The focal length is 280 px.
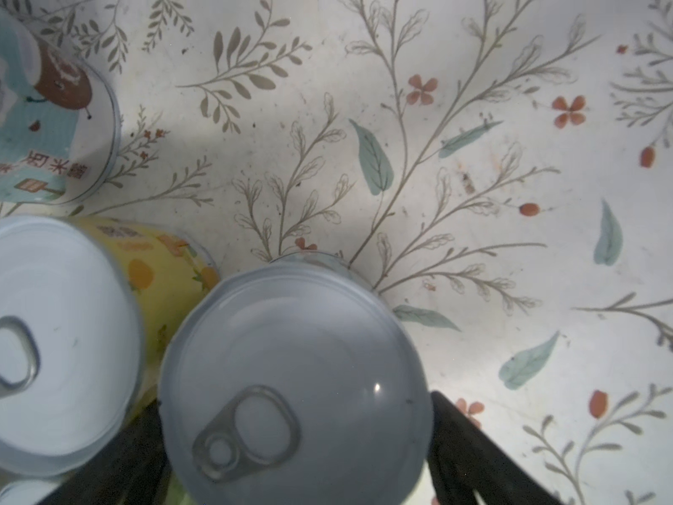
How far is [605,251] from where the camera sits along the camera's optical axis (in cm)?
13.8

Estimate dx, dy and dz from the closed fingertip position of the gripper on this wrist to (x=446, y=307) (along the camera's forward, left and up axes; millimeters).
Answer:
(44, -63, 25)

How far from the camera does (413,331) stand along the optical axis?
13.9cm

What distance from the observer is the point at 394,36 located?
13.3 cm

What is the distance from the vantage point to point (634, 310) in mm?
139

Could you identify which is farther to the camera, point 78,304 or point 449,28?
point 449,28

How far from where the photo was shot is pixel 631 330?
5.47 inches

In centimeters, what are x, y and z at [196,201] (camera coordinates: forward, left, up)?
(13.5, 7.1, 2.4)

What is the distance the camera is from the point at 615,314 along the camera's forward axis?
0.455 ft

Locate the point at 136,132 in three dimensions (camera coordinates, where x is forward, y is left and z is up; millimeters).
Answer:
(134, 103, 58)

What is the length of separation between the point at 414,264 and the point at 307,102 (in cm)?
8.8

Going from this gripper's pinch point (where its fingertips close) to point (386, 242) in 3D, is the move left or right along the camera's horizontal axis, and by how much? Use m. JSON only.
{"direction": "right", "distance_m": 0.036}

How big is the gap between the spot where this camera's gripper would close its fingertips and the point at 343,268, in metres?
0.06

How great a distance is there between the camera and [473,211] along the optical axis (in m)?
0.14

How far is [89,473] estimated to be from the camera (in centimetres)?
5.7

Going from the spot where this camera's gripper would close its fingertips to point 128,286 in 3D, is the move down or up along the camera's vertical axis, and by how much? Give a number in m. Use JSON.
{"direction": "up", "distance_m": 0.039}

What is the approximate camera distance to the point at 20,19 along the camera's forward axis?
13.0cm

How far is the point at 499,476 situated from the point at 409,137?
117 millimetres

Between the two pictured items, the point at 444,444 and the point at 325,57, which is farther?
the point at 325,57

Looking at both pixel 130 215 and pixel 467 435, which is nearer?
pixel 467 435

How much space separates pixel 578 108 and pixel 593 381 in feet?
0.36

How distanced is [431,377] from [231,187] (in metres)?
0.13

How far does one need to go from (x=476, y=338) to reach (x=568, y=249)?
54mm

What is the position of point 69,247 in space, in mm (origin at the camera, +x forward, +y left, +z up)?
(76, 80, 1)

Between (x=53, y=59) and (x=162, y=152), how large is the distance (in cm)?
5.0
